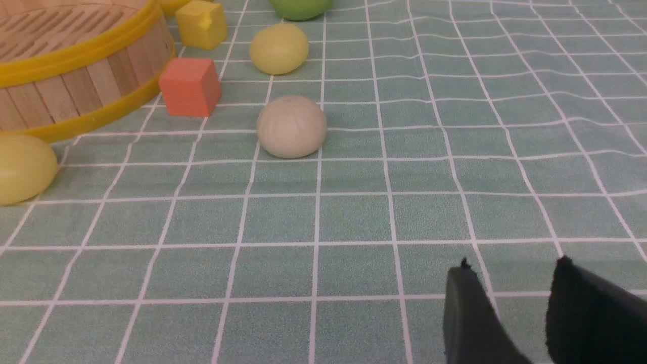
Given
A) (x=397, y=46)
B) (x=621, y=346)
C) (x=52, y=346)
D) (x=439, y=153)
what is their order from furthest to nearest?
(x=397, y=46)
(x=439, y=153)
(x=52, y=346)
(x=621, y=346)

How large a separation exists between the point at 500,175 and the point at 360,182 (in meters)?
0.091

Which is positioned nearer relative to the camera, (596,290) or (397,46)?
(596,290)

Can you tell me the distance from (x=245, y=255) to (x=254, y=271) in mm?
15

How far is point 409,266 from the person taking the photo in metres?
0.251

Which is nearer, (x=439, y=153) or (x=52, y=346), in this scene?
(x=52, y=346)

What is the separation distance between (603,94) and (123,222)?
0.380 m

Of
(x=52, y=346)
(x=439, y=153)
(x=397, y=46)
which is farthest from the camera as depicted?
(x=397, y=46)

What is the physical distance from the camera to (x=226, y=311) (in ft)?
0.816

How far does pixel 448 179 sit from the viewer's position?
0.299 m

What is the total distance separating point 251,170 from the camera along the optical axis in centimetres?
33.6

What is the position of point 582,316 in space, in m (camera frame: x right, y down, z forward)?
(0.051, 0.026, 0.094)

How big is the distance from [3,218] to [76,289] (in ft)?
0.298

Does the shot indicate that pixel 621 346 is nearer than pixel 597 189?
Yes

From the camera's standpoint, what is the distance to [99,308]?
0.258 metres

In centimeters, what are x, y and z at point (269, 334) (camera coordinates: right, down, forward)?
(-3.3, 7.4, 23.5)

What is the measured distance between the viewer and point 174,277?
271 millimetres

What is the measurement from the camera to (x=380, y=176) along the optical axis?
31.0 cm

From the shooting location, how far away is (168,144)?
368mm

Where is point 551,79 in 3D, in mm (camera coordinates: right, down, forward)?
(187, -96, 395)

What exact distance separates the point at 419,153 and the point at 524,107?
4.15 inches

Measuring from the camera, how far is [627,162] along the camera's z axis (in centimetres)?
31.3

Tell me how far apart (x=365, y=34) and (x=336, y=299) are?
322mm
